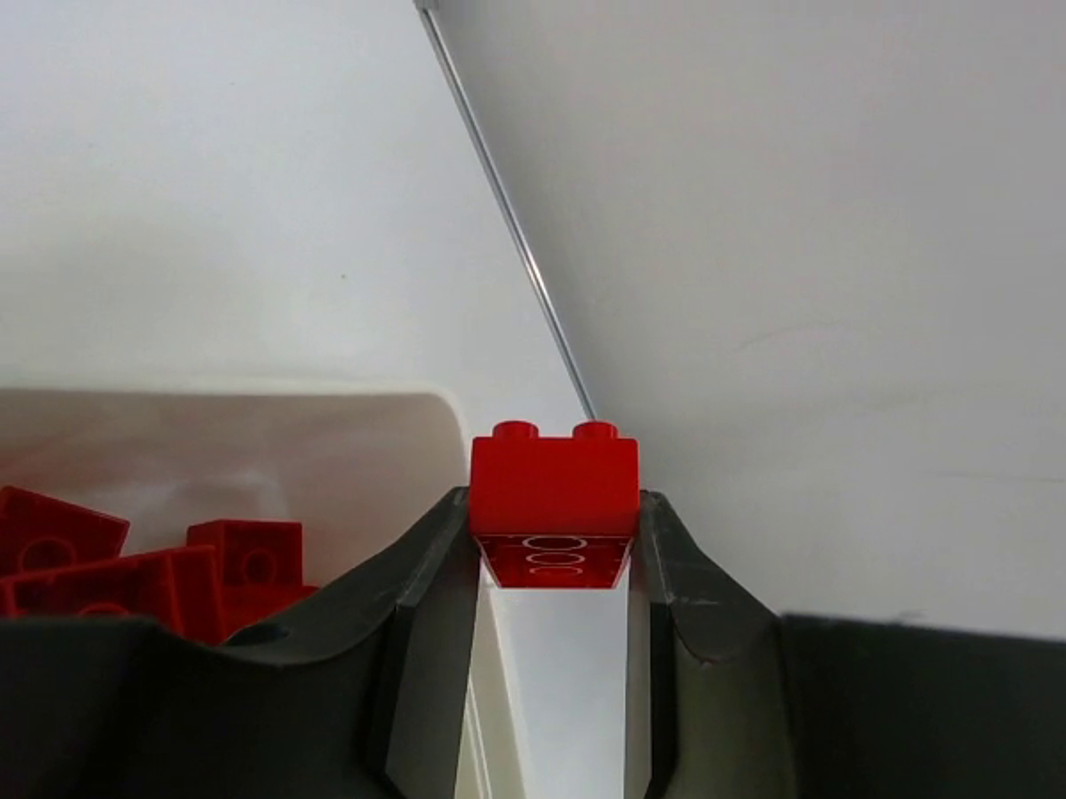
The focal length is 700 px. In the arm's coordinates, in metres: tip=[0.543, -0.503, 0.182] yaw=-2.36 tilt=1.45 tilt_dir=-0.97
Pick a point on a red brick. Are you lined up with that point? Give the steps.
Red brick: pixel (553, 487)
Where the gripper would land, going straight down: (159, 595)
Error right in the image ≈ -0.016 m (measured parallel to the ground, though from here the point appears right of the landing spot)
Error up in the image ≈ -0.003 m
Image right, in the arm's axes = (cos(yaw), sin(yaw)) = (cos(-2.36), sin(-2.36)) = (-0.710, -0.704)
Image up, in the arm's axes = (-sin(yaw), cos(yaw)) = (0.704, -0.710)
Move = error right × image right + error up × image up = -0.016 × (-0.710, -0.704) + (-0.003) × (0.704, -0.710) = (0.009, 0.013) m
Goal = tip + move = (0.543, -0.503) + (0.009, 0.013) = (0.552, -0.490) m
Length of the move = √(0.009² + 0.013²) = 0.016 m
Lined up (within 0.02 m)? 0.016 < 0.02, so yes
